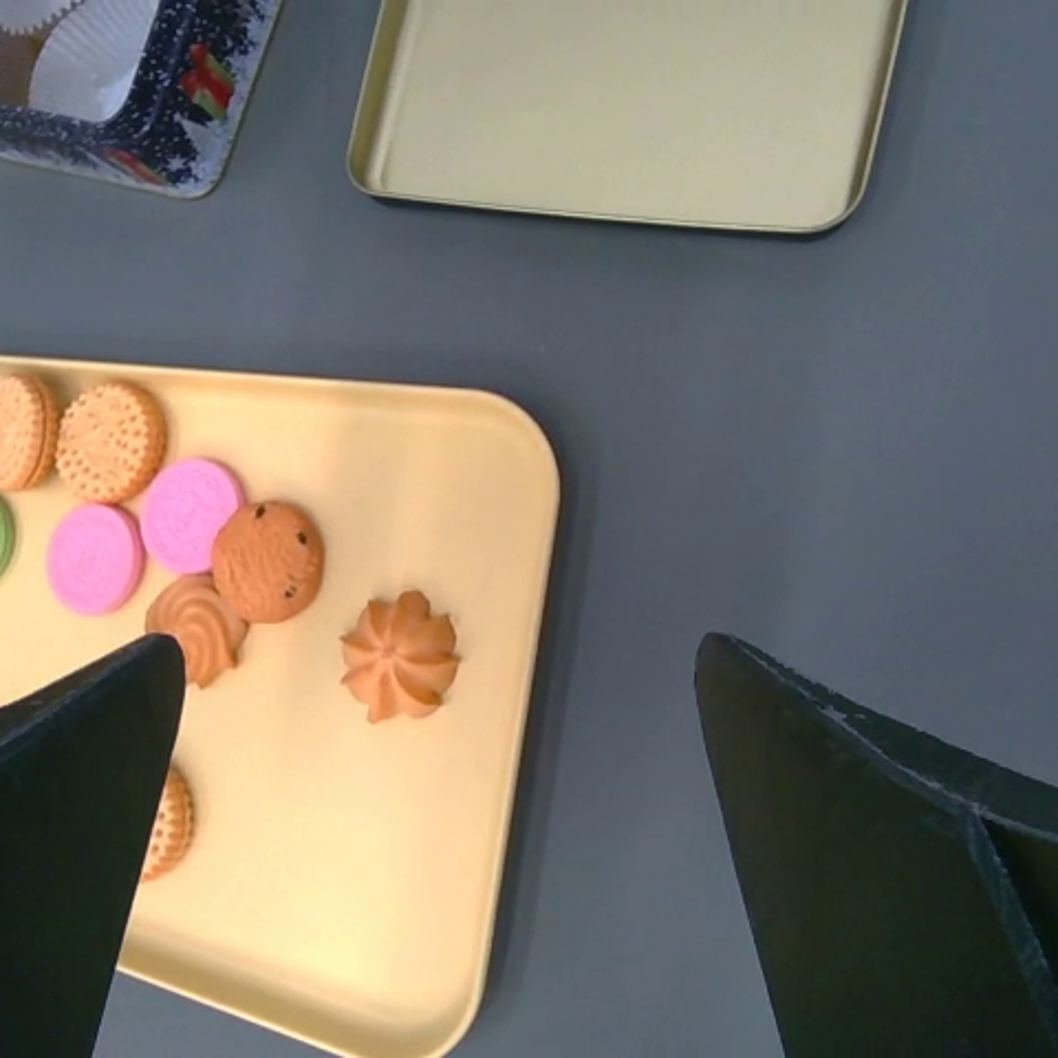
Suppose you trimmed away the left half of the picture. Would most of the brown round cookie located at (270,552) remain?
No
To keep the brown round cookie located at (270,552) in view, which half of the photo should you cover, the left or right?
Right
